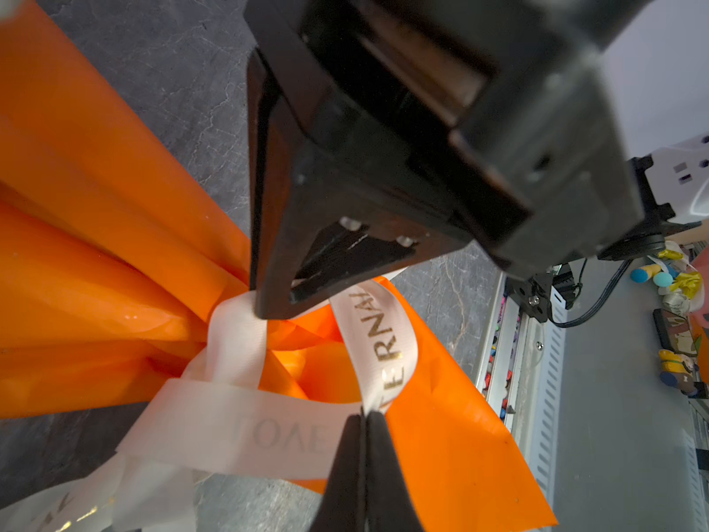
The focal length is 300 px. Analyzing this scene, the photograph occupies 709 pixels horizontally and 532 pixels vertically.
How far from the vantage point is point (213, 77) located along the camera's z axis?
0.229 meters

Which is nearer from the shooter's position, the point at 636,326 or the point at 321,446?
the point at 321,446

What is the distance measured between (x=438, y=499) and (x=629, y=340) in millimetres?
527

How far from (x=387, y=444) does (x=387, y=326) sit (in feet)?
0.153

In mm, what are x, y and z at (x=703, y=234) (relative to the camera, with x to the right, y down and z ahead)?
(676, -58, 568)

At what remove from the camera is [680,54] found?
0.438 meters

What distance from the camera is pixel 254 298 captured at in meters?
0.115

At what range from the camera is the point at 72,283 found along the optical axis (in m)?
0.099

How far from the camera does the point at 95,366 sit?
12.3 centimetres

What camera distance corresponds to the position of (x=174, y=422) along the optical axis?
106 mm

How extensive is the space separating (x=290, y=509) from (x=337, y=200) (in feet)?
0.637

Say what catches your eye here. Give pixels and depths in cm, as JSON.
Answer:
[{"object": "ribbon", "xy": [223, 415], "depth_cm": 10.6}, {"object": "orange wrap", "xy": [44, 285], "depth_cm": 9.5}]

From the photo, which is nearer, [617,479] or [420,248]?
[420,248]

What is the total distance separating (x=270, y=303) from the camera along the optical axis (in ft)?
0.339

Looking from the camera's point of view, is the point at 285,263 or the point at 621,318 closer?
the point at 285,263

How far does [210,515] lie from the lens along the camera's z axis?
0.162m

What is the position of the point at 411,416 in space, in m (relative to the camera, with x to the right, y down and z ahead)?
(0.029, 0.071, 0.152)

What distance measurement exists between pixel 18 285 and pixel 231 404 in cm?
7.2
